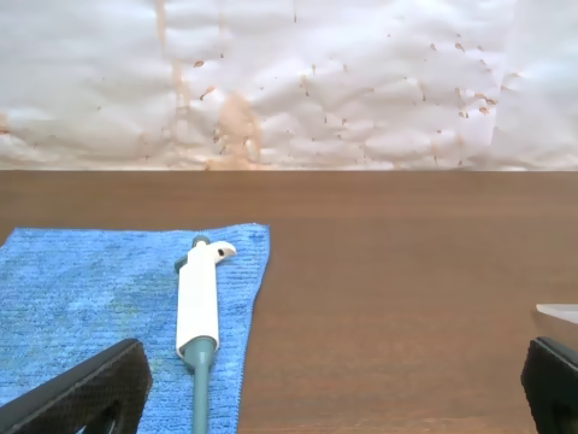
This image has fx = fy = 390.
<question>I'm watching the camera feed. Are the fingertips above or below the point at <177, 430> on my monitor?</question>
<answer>above</answer>
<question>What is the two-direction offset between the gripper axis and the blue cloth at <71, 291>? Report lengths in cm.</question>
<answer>left by 24.8 and down by 14.5</answer>
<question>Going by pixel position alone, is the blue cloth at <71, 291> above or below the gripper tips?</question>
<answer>above</answer>
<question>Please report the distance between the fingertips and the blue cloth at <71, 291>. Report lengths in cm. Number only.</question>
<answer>35.1</answer>
